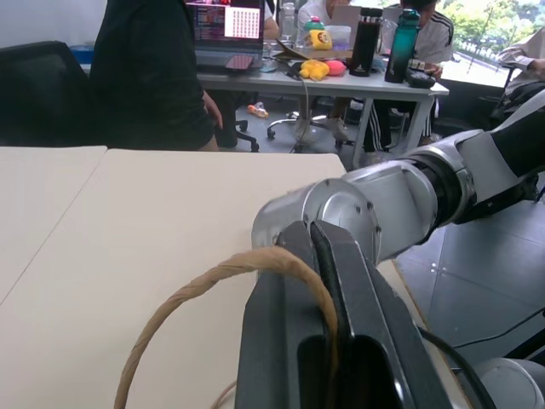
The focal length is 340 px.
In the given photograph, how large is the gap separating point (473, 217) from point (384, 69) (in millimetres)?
1062

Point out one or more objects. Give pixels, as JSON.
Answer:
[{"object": "cord handle", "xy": [205, 285]}]

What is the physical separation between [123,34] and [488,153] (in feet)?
2.911

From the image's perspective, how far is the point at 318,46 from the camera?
1.215m

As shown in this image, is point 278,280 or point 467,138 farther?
point 467,138

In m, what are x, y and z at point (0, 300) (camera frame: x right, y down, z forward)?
(-0.284, 0.098, 0.346)

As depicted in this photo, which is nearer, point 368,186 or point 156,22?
point 368,186

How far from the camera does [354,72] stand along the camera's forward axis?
114.1 centimetres

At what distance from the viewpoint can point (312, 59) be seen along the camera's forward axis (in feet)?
3.782

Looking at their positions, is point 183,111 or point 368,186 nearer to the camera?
point 368,186

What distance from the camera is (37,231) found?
43.9cm

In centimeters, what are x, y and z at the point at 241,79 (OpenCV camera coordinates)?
(-9.7, -39.7, 104.3)

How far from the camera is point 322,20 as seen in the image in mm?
1412

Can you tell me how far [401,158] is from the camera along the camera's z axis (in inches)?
10.99

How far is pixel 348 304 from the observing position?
2.43 inches

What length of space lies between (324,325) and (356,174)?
0.654 ft

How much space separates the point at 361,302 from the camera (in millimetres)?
63

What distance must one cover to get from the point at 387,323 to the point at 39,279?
0.425m
